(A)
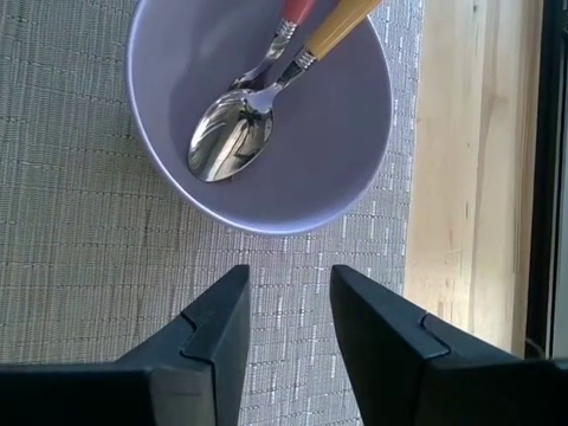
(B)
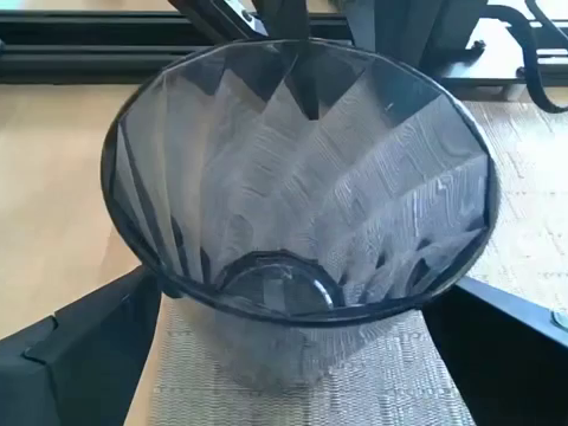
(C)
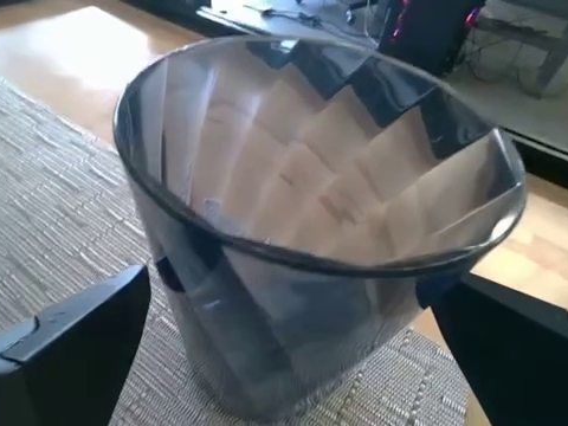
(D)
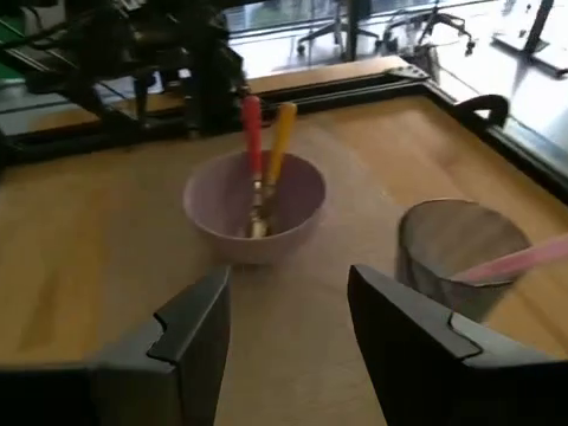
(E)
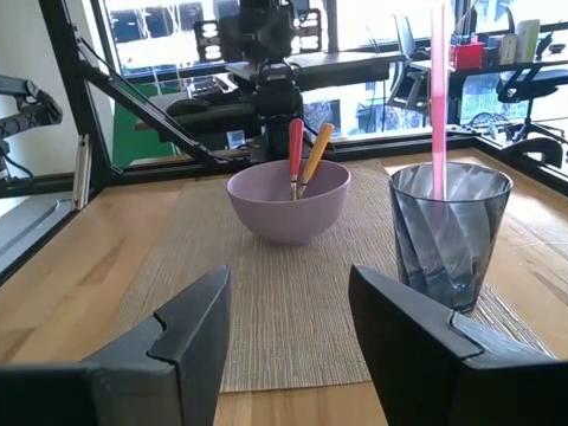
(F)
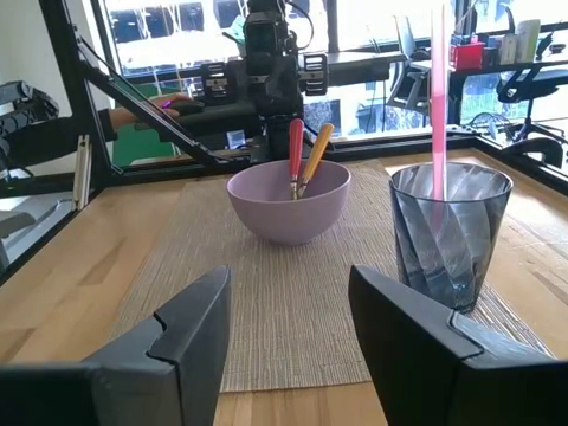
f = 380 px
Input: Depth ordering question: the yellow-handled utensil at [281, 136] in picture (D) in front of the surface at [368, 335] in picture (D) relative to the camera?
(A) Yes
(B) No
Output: (B)
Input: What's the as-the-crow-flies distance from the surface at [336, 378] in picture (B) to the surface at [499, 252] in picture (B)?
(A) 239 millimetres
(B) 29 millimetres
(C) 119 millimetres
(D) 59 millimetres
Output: (C)
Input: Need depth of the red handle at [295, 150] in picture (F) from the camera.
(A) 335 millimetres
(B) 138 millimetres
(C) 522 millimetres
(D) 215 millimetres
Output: (C)
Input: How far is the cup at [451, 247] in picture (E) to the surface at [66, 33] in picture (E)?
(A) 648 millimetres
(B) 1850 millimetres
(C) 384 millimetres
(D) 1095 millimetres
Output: (A)
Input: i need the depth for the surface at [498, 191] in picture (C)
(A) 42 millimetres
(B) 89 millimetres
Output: (B)
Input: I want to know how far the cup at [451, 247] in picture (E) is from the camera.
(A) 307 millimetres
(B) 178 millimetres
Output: (A)
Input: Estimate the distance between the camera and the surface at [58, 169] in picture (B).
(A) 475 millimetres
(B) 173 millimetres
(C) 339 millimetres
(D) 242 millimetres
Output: (D)
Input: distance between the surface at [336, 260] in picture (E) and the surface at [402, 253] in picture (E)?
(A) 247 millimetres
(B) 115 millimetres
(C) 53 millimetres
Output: (B)
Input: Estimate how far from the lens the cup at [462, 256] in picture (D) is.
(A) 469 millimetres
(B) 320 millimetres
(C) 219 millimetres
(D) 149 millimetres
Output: (B)
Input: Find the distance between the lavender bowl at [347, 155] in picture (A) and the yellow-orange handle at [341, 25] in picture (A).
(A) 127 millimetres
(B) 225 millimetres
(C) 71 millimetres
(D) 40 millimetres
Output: (C)
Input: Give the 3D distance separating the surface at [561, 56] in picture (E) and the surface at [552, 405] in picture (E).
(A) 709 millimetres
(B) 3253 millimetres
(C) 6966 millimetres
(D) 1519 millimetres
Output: (B)
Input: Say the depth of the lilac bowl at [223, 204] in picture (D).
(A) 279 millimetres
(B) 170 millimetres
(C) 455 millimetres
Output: (C)
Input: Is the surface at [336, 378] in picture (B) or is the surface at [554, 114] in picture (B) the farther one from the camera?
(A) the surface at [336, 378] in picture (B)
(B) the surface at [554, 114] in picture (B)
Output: (B)
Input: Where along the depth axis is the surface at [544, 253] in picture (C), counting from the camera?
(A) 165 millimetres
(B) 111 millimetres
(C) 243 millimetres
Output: (C)
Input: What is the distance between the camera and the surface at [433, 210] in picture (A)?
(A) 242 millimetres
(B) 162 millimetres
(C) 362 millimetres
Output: (C)
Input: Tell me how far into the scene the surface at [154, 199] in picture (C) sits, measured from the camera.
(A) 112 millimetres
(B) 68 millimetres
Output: (B)
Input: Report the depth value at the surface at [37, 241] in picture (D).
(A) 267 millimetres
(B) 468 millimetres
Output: (B)
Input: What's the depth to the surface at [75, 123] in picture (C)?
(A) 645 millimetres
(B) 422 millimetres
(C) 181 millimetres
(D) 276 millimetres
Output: (D)
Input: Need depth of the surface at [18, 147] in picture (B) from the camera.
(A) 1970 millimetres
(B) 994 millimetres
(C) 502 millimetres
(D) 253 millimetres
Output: (D)
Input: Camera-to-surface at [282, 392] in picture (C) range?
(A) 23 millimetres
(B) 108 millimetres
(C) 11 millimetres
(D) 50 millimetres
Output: (B)
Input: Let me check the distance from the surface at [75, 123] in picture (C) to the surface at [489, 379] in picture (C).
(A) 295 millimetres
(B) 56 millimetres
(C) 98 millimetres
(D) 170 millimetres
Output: (A)
